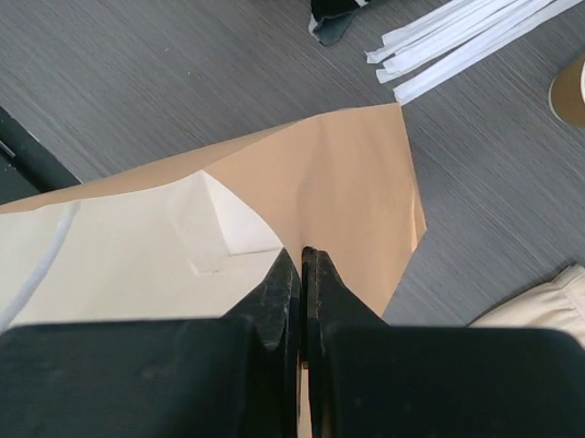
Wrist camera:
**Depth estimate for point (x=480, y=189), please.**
approx. 43.6 centimetres

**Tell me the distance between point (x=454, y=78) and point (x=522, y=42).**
approx. 7.5 centimetres

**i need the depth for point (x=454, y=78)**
approx. 42.3 centimetres

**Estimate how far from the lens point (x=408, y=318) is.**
approx. 46.5 centimetres

